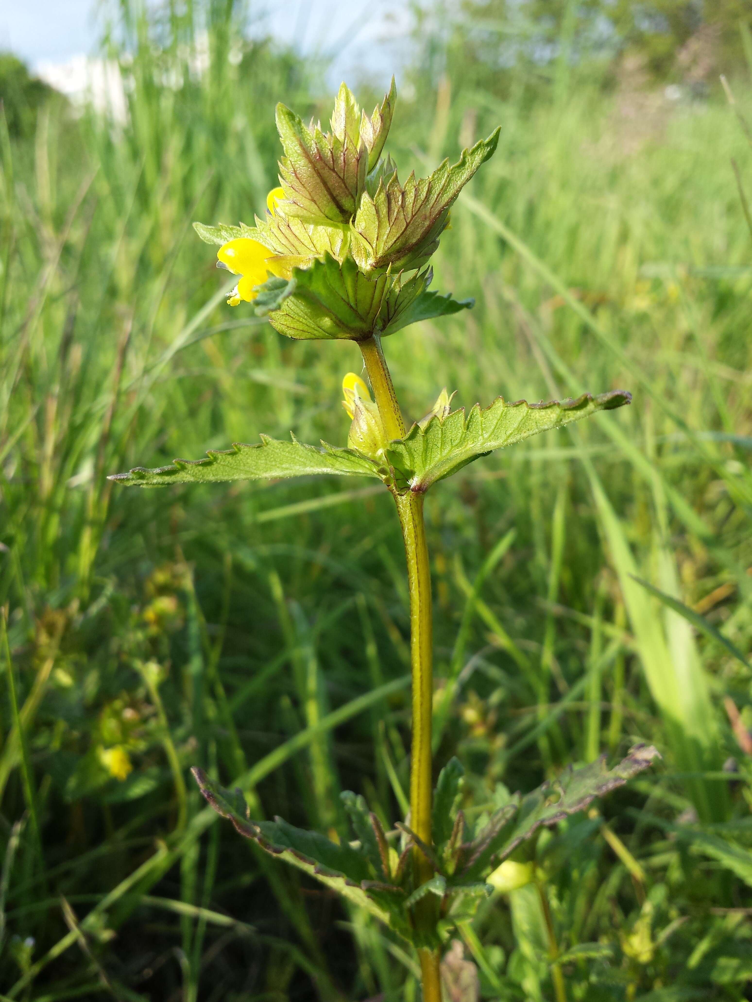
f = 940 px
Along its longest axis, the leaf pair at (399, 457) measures 6 cm.
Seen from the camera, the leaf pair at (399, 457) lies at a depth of 11 cm.
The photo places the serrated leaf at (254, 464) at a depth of 11 cm.
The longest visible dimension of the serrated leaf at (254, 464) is 3 cm.
